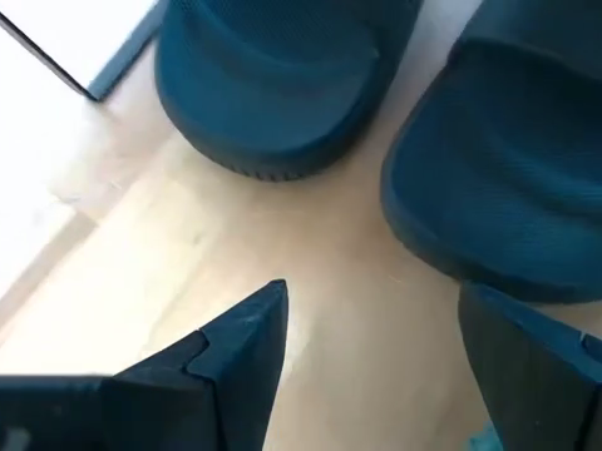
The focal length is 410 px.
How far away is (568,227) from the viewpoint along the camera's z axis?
0.347 ft

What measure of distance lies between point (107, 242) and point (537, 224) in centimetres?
14.6

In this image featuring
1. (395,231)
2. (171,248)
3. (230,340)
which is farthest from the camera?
(171,248)

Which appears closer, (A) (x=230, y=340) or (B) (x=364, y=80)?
(A) (x=230, y=340)

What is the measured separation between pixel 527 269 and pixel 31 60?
8.85 inches

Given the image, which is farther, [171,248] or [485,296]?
[171,248]

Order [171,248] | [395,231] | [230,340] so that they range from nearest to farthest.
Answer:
[230,340] < [395,231] < [171,248]

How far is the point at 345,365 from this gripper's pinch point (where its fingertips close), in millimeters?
28

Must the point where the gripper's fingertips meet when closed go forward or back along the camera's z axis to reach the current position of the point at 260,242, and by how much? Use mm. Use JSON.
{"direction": "forward", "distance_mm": 35}

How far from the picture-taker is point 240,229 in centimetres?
14.7

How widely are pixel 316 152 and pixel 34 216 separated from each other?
0.118m

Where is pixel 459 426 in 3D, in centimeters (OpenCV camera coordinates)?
(4.6, 5.8, 11.3)

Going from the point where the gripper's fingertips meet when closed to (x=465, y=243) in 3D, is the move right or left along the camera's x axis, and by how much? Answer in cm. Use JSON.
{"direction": "right", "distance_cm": 2.9}

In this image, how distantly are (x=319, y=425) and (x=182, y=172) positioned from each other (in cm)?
10.3

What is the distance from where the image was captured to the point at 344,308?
0.427 feet

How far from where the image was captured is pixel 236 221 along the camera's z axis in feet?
0.486

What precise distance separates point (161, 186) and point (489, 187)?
0.117 metres

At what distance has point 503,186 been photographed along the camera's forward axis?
0.370 ft

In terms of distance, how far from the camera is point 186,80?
14.3 centimetres

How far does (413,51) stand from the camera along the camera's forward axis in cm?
15.6

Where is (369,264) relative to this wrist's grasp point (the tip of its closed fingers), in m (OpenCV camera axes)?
(0.006, -0.007, 0.025)

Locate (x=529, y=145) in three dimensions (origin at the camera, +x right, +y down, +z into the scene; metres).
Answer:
(0.065, -0.023, 0.112)

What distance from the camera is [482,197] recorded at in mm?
113

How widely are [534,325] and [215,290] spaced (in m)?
0.100

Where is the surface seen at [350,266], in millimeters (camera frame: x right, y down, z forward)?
(17, 14, 134)

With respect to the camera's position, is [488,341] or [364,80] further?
[364,80]

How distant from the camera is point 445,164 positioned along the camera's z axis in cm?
11.9
